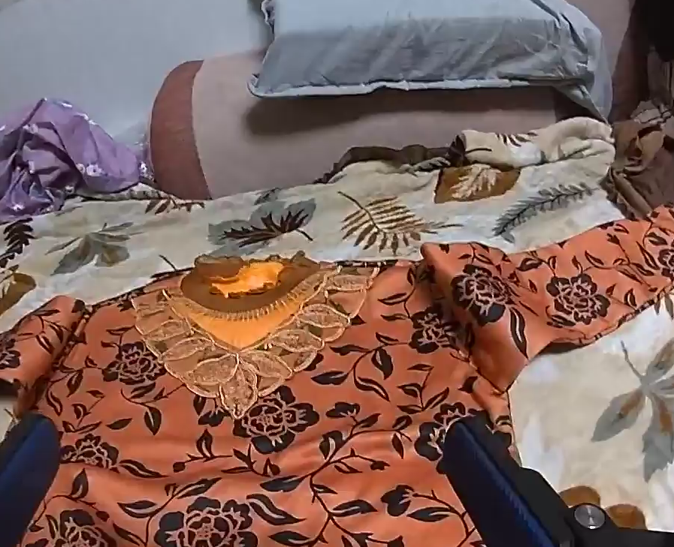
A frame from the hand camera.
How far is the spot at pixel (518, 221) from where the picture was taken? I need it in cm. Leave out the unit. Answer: 58.6
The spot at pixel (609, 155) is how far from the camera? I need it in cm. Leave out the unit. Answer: 65.7
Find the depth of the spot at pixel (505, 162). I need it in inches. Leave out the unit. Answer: 26.6
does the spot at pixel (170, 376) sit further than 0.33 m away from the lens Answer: yes
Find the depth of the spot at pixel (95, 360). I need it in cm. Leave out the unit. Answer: 45.3
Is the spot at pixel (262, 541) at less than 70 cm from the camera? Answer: yes
